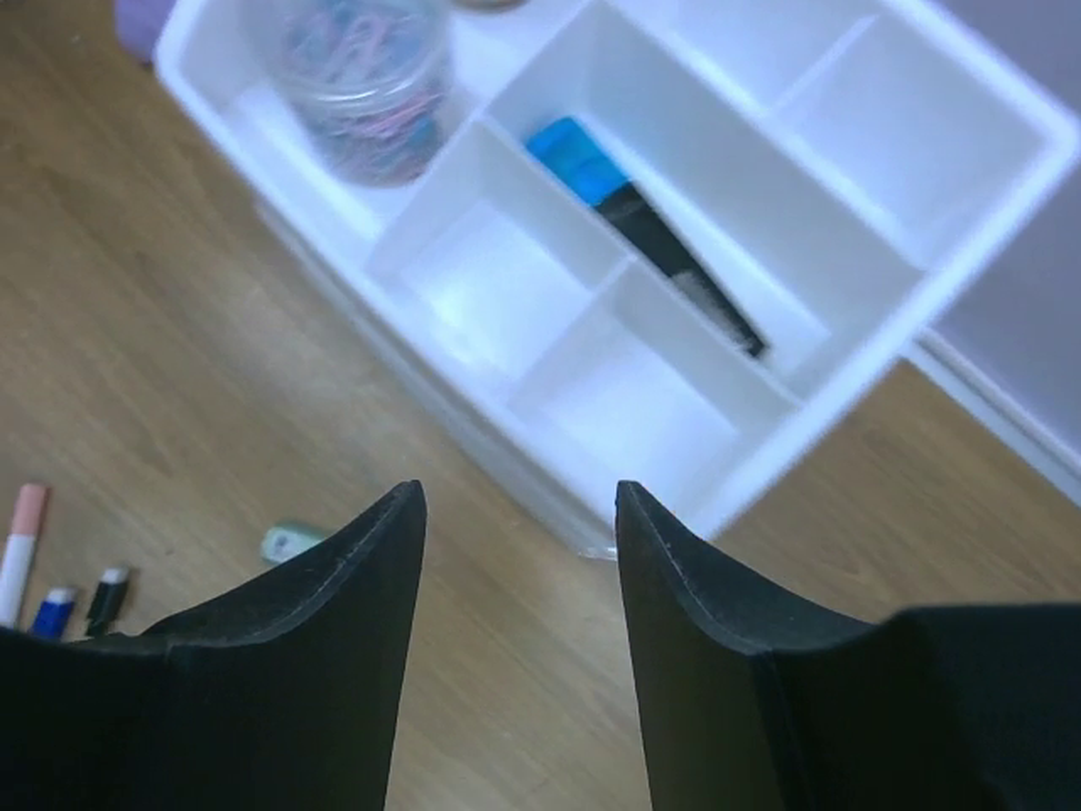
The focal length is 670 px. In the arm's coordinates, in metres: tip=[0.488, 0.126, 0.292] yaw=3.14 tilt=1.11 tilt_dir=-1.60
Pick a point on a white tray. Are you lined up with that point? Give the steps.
White tray: pixel (847, 152)
Spot straight below the gripper: (508, 543)
Error right in the image: about 0.116 m
Error up in the image: about 0.125 m
Image right, in the arm's axes = (cos(yaw), sin(yaw)) = (cos(3.14), sin(3.14)) = (-1.000, 0.002)
Image up, in the arm's axes = (-sin(yaw), cos(yaw)) = (-0.002, -1.000)
Move = error right * image right + error up * image up = 0.116 * (-1.000, 0.002) + 0.125 * (-0.002, -1.000) = (-0.116, -0.125) m
Target = tip + move = (0.488, 0.126) + (-0.116, -0.125) = (0.372, 0.001) m
Distance to move = sqrt((-0.116)^2 + (-0.125)^2) = 0.171 m
Lined up (within 0.02 m)? 0.171 >= 0.02, so no
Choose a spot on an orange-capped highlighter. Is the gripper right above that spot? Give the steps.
Orange-capped highlighter: pixel (36, 494)
Spot straight below the gripper: (508, 543)
Error right in the image: about -0.287 m
Error up in the image: about 0.031 m
Image right, in the arm's axes = (cos(yaw), sin(yaw)) = (cos(3.14), sin(3.14)) = (-1.000, 0.002)
Image up, in the arm's axes = (-sin(yaw), cos(yaw)) = (-0.002, -1.000)
Move = error right * image right + error up * image up = -0.287 * (-1.000, 0.002) + 0.031 * (-0.002, -1.000) = (0.287, -0.032) m
Target = tip + move = (0.488, 0.126) + (0.287, -0.032) = (0.775, 0.094) m
Distance to move = sqrt(0.287^2 + (-0.032)^2) = 0.289 m
Lined up (within 0.02 m)? 0.289 >= 0.02, so no
